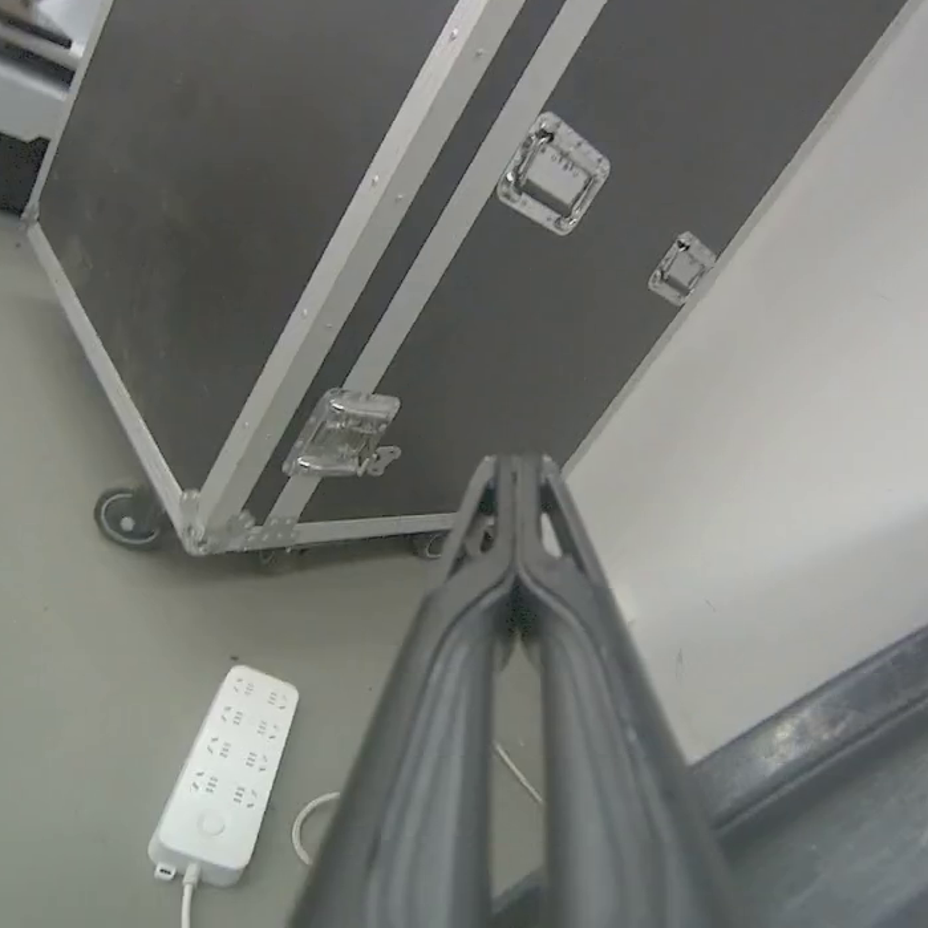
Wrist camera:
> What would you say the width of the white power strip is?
9.4 cm
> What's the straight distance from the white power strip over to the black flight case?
62.4 cm
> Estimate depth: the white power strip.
69.4 cm
